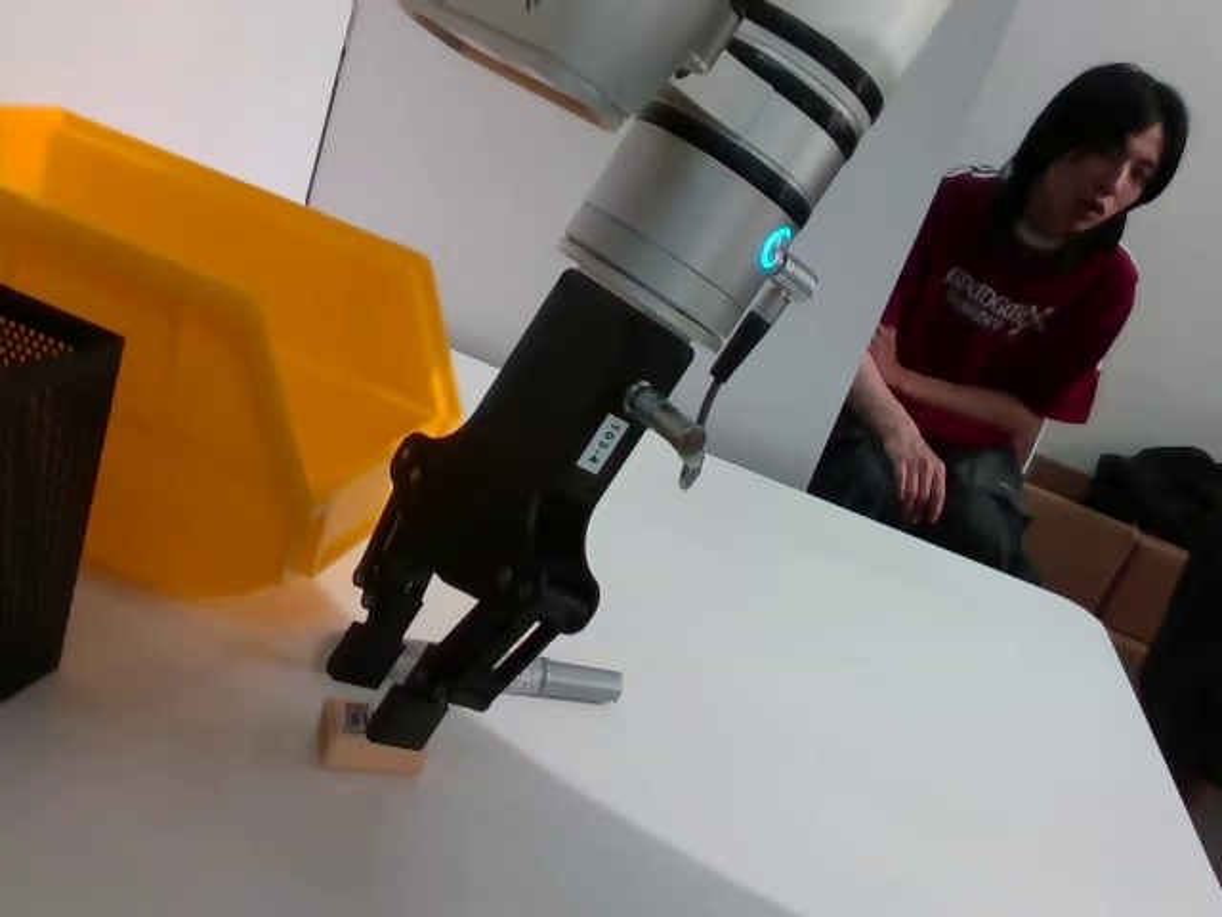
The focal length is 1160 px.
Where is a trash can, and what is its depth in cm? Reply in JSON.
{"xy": [42, 507], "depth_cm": 31.5}
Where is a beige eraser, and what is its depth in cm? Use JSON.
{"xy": [373, 738], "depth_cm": 35.7}
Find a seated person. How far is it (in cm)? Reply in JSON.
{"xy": [1012, 325], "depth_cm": 180.8}
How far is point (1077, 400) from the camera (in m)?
1.855
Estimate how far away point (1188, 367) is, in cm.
270.3
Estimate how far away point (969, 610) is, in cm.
67.8
